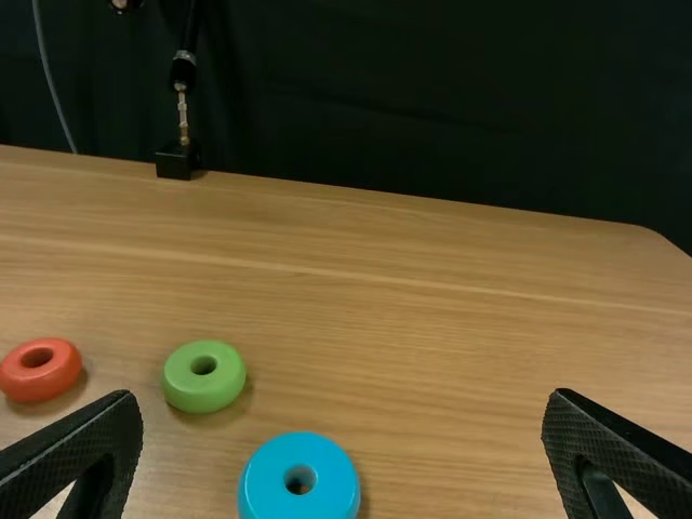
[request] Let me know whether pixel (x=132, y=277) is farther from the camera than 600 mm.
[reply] Nope.
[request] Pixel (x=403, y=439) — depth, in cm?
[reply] 27 cm.
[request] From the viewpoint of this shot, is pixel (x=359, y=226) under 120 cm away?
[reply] Yep.
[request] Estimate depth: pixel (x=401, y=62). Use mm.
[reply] 617 mm.
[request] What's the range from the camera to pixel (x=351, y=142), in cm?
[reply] 68 cm.
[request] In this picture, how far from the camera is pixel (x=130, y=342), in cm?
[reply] 31 cm.
